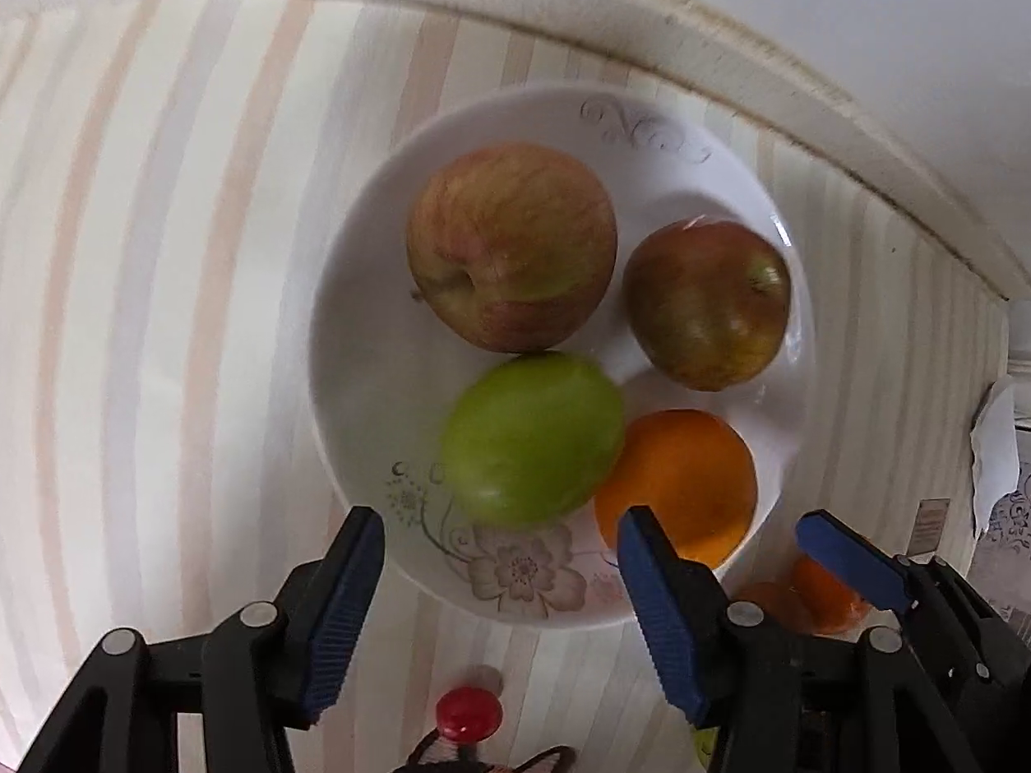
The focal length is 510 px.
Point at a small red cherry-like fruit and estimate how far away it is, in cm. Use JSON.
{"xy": [469, 714], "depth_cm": 18.8}
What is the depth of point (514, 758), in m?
0.221
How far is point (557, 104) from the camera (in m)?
0.167
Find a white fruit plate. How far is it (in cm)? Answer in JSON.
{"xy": [386, 368], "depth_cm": 17.3}
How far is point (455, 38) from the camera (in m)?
0.180
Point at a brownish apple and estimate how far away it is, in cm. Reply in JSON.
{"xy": [515, 231], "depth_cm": 13.2}
